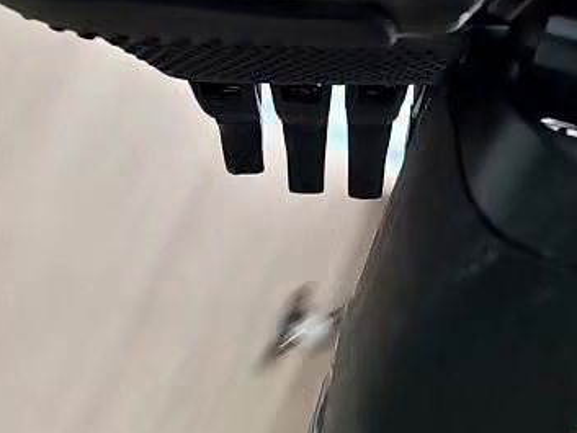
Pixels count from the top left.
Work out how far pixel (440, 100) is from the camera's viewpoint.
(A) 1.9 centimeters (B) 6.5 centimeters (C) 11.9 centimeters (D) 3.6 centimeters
B
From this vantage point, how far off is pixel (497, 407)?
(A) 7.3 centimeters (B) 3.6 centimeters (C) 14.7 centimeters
A
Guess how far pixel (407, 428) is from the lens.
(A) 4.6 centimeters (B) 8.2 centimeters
B
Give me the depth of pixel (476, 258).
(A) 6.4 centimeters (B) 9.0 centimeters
A
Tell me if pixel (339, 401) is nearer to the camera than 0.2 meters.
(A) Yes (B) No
A
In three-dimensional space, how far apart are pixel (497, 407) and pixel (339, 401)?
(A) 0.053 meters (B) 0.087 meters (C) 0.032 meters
C
